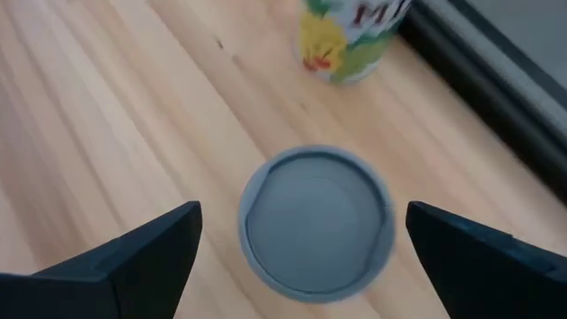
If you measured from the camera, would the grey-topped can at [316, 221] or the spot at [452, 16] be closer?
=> grey-topped can at [316, 221]
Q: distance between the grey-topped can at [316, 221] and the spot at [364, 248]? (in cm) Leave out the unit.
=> 2.4
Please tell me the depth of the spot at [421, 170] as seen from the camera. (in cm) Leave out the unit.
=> 19.6
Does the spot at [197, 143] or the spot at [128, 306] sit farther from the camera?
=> spot at [197, 143]
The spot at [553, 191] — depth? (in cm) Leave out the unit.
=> 19.1
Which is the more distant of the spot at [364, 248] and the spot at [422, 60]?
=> spot at [422, 60]
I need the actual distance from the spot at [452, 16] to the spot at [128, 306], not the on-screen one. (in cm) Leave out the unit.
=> 26.1
